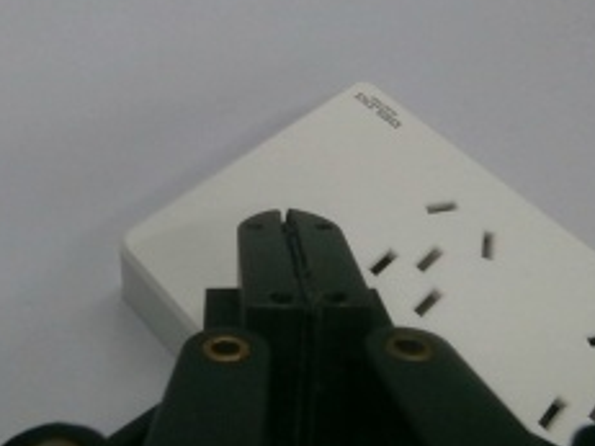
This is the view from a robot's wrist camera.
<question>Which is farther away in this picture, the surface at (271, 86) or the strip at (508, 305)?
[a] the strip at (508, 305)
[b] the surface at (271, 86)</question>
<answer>b</answer>
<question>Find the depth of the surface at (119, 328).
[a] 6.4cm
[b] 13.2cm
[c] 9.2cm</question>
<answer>b</answer>
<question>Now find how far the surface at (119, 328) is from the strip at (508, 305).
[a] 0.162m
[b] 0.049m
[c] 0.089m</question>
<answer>c</answer>
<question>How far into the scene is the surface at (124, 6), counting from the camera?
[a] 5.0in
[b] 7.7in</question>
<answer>b</answer>
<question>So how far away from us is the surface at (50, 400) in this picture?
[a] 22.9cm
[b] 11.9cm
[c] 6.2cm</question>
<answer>b</answer>
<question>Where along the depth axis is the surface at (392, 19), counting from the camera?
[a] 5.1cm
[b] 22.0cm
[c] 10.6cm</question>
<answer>b</answer>
